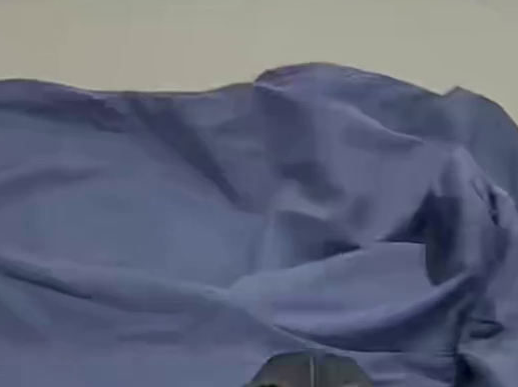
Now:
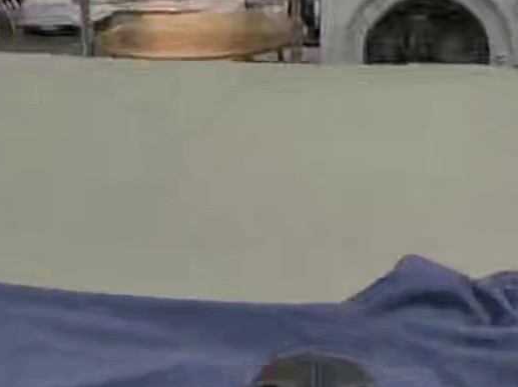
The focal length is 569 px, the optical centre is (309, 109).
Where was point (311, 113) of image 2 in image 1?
out of view
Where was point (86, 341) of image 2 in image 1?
out of view
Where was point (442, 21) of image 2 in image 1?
out of view
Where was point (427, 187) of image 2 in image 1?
[309, 44]
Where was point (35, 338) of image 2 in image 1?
out of view
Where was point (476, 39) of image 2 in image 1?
out of view
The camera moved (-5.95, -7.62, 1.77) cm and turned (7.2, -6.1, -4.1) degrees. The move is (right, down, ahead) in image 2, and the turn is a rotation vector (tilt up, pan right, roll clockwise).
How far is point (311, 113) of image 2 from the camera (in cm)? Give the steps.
In image 1: out of view, so can't triangulate
Depth by eye: about 84.6 cm
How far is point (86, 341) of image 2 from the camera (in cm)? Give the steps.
In image 1: out of view, so can't triangulate
Depth by eye: about 37.1 cm
